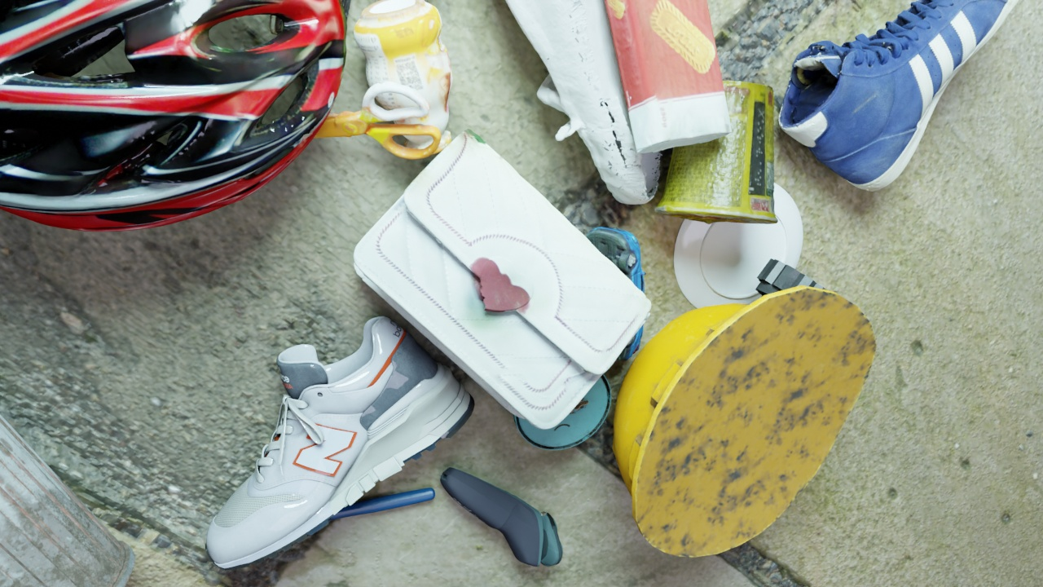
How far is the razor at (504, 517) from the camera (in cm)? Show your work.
Edges: (451, 467), (555, 565)
True size across the view ≈ 13.3 cm
Apparent size = √((555 − 451)² + (565 − 467)²) = 143 px
Focal length ≈ 750 px
Depth = focal length × true size / apparent size = 750 × 13.3 / 143 = 69.8 cm
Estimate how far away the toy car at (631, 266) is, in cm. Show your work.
Edges: (600, 226), (635, 353)
True size across the view ≈ 11.5 cm
Apparent size = √((635 − 600)² + (353 − 226)²) = 132 px
Depth = focal length × true size / apparent size = 750 × 11.5 / 132 = 65.3 cm
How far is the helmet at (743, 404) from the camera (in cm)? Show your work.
Edges: (728, 304), (728, 550)
True size across the view ≈ 21.8 cm
Apparent size = 550 − 304 = 246 px
Depth = focal length × true size / apparent size = 750 × 21.8 / 246 = 66.5 cm
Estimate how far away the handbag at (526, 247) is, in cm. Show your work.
Edges: (405, 189), (607, 371)
True size across the view ≈ 20.6 cm
Apparent size = √((607 − 405)² + (371 − 189)²) = 272 px
Depth = focal length × true size / apparent size = 750 × 20.6 / 272 = 56.8 cm
